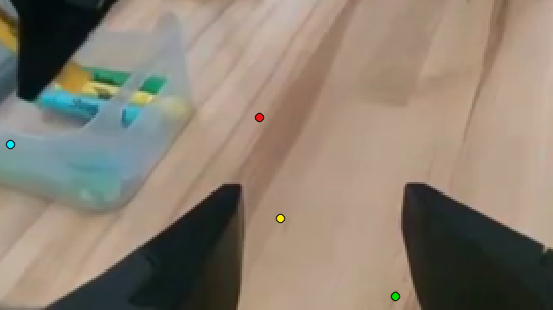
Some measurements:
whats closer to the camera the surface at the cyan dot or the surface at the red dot the surface at the cyan dot
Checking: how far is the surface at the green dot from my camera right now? 29.5cm
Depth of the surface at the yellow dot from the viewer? 34.2cm
